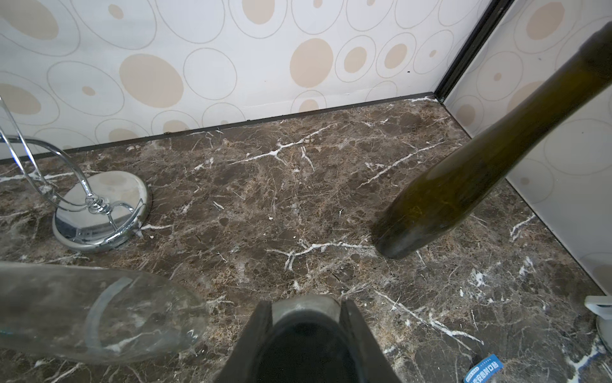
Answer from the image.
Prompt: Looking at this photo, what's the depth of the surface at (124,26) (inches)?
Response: 13.7

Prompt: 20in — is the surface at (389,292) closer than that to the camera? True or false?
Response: True.

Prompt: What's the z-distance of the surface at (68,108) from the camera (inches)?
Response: 16.4

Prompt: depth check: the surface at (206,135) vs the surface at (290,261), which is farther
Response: surface at (206,135)

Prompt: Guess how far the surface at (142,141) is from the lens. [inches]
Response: 18.7

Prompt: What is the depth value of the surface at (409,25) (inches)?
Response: 19.1

